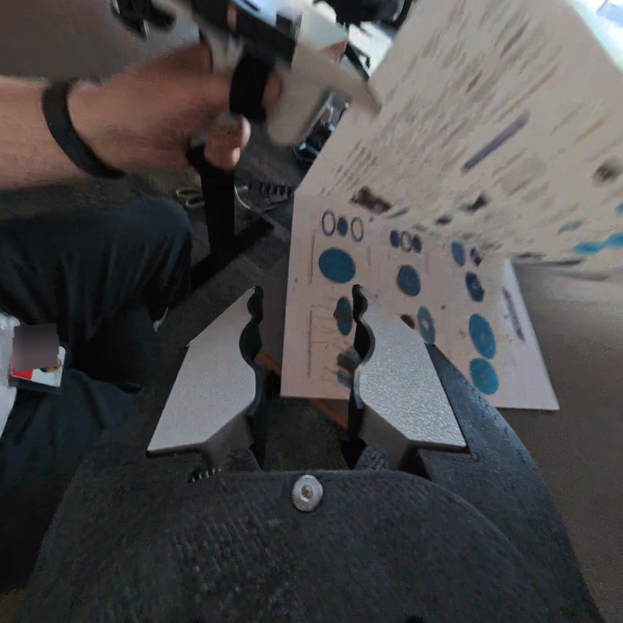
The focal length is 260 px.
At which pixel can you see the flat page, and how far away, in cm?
[526, 377], 27.8 cm

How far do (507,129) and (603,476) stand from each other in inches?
13.05

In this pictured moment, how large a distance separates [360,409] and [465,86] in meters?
0.204

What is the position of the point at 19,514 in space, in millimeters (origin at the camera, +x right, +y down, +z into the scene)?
(-307, 213, 274)

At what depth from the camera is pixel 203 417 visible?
0.225 ft

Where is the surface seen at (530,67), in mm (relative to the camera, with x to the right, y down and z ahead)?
(122, -136, 146)

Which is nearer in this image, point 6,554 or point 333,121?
point 6,554

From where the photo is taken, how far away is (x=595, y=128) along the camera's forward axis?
0.164 m

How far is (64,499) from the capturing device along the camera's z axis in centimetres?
5.3

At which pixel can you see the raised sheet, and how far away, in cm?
(421, 118), 18.2 cm

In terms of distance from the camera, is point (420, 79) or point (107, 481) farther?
point (420, 79)

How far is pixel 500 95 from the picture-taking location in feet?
0.526

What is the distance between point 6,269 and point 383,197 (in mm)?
498

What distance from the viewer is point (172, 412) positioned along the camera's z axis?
7.0cm

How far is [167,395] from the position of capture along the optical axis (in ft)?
0.244

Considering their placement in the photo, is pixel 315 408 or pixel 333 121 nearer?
pixel 315 408

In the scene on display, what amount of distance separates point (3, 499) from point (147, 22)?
1.492 ft

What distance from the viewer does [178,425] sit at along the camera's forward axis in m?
0.067

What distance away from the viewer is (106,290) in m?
0.440
